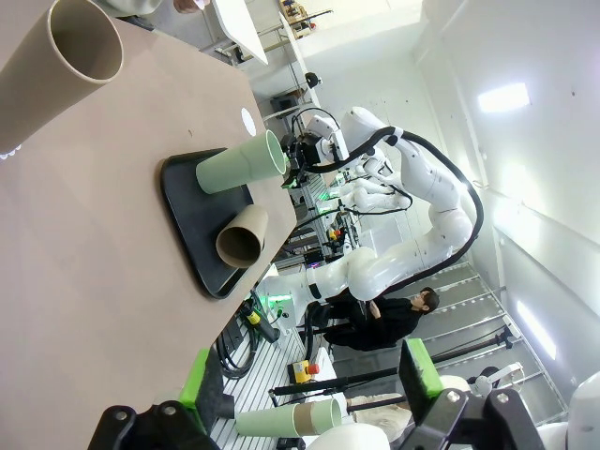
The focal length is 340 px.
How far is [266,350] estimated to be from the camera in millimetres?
1013

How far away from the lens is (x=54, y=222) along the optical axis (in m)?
0.301

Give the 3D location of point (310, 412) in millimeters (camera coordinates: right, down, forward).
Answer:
(30, 412, 683)

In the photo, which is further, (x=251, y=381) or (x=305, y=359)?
(x=305, y=359)

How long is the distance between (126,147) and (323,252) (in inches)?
88.49

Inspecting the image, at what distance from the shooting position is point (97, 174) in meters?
0.382

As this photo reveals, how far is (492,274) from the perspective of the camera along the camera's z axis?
164.69 inches

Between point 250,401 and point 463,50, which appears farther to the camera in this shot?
point 463,50

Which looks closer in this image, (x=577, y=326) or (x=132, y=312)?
(x=132, y=312)

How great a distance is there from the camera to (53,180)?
12.18 inches

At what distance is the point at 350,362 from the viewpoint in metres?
3.998

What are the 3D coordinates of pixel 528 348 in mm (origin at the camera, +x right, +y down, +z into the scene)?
(2468, 1288, 2875)

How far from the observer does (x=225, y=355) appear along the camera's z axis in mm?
769

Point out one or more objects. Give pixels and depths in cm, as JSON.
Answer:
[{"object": "tray", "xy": [187, 225], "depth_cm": 55.9}]

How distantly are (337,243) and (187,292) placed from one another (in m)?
2.234

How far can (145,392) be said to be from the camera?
0.355 meters

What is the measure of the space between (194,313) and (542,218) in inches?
120.27

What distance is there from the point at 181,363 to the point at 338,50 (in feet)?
13.567
